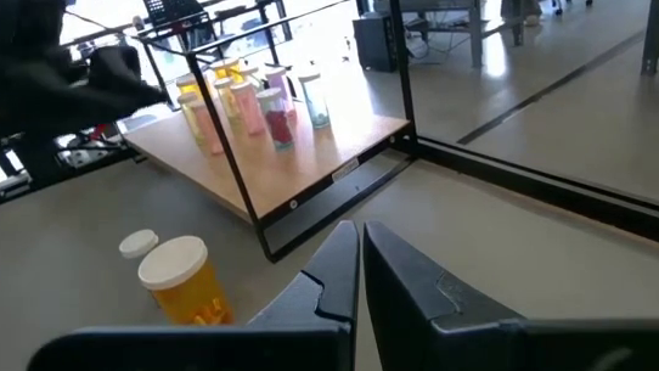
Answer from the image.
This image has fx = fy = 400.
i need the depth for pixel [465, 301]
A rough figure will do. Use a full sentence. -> Looking through the camera, pixel [465, 301] is about 6cm away.
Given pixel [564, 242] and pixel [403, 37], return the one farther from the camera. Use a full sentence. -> Between pixel [564, 242] and pixel [403, 37], the more distant from the lens is pixel [403, 37].
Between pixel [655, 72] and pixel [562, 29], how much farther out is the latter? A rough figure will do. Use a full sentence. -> The depth of pixel [562, 29] exceeds that of pixel [655, 72] by 105cm.
